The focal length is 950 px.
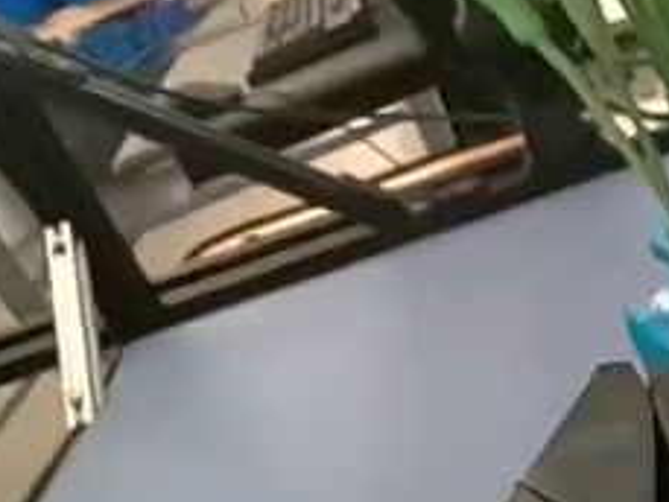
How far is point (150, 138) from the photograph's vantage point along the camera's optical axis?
71.8 centimetres

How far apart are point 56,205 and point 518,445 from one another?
1.419 feet

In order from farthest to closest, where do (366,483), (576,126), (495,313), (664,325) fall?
1. (576,126)
2. (495,313)
3. (366,483)
4. (664,325)

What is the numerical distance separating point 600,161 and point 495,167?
8.9cm

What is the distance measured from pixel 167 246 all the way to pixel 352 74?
0.289 m

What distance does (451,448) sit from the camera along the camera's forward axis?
1.563 feet

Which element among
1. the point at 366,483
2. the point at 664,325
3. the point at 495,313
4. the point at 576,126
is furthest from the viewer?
the point at 576,126

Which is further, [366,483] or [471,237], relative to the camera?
[471,237]

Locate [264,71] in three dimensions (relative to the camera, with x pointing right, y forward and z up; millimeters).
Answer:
(-72, 1107, 202)

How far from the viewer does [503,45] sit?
0.653 meters

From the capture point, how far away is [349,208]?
717 millimetres

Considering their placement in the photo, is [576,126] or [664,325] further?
[576,126]

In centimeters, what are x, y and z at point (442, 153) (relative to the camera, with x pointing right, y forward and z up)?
(9.3, 80.1, 8.3)

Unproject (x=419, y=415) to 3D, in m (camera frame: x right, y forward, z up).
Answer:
(0.047, 0.517, -0.090)

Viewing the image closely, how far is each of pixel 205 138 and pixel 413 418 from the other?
29.4 centimetres

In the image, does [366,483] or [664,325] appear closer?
[664,325]

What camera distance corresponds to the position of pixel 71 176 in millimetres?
745

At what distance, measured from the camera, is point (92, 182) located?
29.70 inches

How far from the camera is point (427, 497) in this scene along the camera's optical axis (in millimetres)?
451

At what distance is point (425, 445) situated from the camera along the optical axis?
490 millimetres

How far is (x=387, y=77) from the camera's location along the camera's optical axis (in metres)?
1.037

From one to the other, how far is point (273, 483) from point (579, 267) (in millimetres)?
222

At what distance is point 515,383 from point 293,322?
234 millimetres
